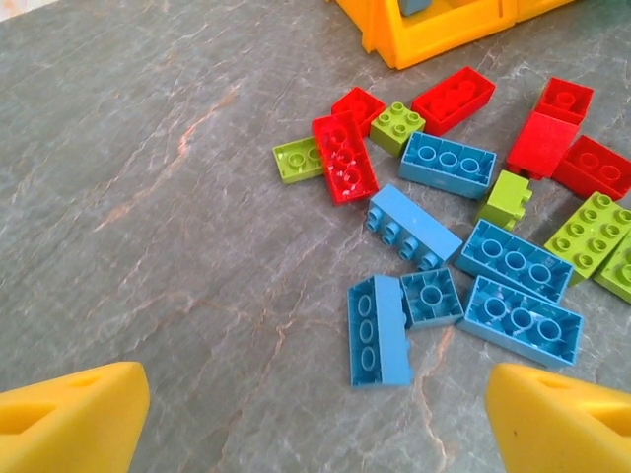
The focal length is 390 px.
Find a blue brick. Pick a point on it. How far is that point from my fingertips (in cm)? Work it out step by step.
Where the fingertips would meet: pixel (315, 380), depth: about 9.4 cm
Blue brick: pixel (377, 330), depth: about 22.8 cm
Forward = object depth - fingertip depth = 22.8 - 9.4 = 13.4 cm
Right of the fingertips: about 3.8 cm
Down from the fingertips: about 2.0 cm
Straight-line distance = sqrt(forward^2 + right^2 + down^2) = sqrt(13.4^2 + 3.8^2 + 2.0^2) = 14.1 cm
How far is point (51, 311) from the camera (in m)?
0.272
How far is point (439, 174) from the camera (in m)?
0.281
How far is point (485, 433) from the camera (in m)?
0.225
